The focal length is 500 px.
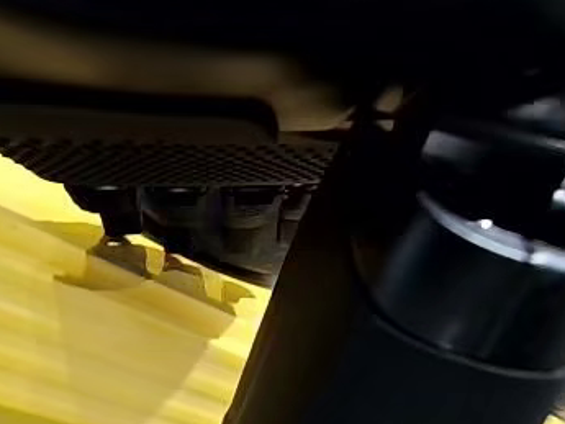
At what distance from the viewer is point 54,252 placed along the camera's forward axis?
106mm

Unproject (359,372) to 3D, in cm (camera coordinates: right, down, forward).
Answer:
(1.0, 2.1, 6.4)

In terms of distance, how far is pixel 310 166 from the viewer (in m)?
0.09

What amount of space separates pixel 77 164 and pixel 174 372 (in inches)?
2.15

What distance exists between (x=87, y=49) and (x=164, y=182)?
1.58 inches

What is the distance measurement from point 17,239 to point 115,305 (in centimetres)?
2.7

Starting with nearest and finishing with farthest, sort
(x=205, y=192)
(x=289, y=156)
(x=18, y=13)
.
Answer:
(x=18, y=13) < (x=289, y=156) < (x=205, y=192)

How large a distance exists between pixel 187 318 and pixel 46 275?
3.3 centimetres

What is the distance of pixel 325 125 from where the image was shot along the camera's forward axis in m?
0.07

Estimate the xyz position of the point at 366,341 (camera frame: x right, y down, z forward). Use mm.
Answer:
(11, 17, 64)

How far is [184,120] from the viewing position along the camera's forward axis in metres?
0.07

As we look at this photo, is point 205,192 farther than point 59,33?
Yes

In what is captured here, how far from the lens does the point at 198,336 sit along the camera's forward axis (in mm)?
113

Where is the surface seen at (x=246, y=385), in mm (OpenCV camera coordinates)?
(-6, 28, 78)

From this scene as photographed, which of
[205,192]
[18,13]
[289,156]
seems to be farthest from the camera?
[205,192]

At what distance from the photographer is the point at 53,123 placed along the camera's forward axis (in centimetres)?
6.5

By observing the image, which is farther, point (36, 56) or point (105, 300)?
point (105, 300)

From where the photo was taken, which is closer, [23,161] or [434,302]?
[434,302]

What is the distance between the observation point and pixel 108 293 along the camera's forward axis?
0.11 meters

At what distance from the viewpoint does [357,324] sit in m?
0.06

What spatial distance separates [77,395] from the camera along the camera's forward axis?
0.11 metres

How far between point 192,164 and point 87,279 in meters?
0.04
